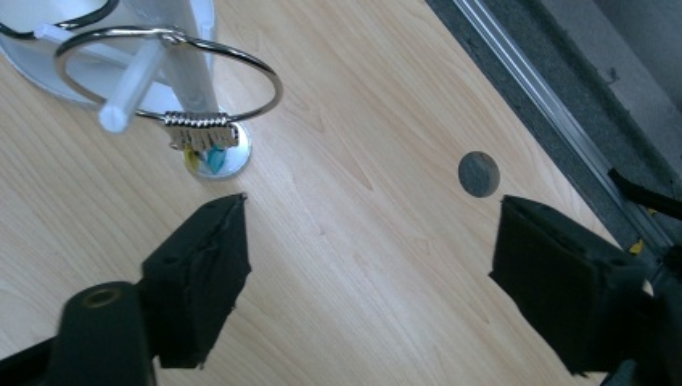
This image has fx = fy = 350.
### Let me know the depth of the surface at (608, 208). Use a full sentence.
The depth at the surface at (608, 208) is 115.4 cm.

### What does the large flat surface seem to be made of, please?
Wood or wood-effect laminate.

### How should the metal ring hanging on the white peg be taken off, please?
Grip it gently and slide it off the peg's end.

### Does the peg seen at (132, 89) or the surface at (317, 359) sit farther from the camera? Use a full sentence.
Of the two, the peg seen at (132, 89) and the surface at (317, 359), the farther is the surface at (317, 359).

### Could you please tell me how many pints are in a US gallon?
Eight pints.

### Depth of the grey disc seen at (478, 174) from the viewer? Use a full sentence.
From the lens, the grey disc seen at (478, 174) is about 36.8 cm away.

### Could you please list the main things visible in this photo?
A pale wooden surface with a round dark spot, a white stand holding metal rings, a shiny disc, and two black gripper fingers are in view.

